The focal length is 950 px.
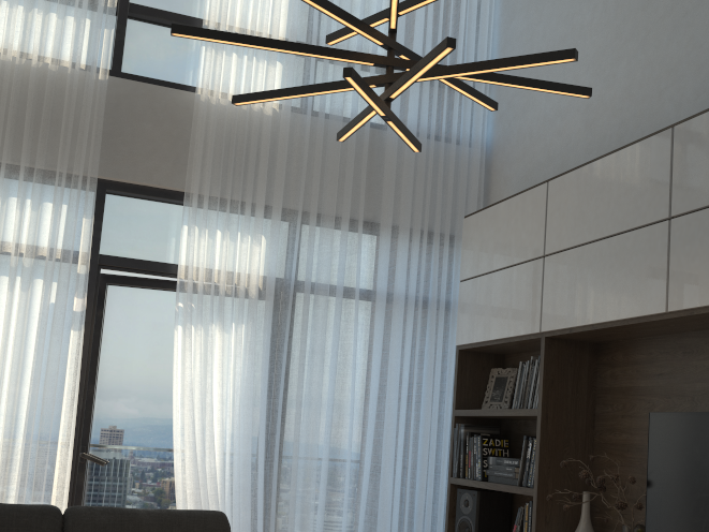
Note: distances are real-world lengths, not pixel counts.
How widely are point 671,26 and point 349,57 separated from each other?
2.55m

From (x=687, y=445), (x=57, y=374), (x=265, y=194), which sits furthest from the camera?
(x=265, y=194)

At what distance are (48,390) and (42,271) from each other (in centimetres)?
68

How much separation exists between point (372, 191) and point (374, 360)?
111cm

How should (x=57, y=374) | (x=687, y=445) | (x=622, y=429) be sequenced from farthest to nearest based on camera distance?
(x=57, y=374), (x=622, y=429), (x=687, y=445)

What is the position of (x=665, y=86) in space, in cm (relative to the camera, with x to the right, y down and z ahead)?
(150, -87, 458)

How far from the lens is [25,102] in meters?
5.48

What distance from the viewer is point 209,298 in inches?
215

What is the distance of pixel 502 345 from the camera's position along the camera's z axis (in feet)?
17.2

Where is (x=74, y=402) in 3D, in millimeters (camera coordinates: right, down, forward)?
(-1509, 741, 5187)

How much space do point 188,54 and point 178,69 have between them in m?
0.12

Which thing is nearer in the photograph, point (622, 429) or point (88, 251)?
point (622, 429)

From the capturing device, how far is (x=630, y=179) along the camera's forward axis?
4.15 metres

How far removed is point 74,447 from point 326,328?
159cm

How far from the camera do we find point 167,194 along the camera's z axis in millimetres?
5766

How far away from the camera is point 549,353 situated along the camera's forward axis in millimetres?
4685

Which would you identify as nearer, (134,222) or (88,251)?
(88,251)

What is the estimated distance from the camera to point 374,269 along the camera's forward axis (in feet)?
19.5

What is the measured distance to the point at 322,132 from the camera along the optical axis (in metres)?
5.87

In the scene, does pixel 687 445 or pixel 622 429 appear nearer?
pixel 687 445

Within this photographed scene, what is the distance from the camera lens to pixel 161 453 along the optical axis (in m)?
5.71

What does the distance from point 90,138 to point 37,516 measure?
258 cm

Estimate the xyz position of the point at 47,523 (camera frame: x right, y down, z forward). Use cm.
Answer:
(-116, 97, 360)
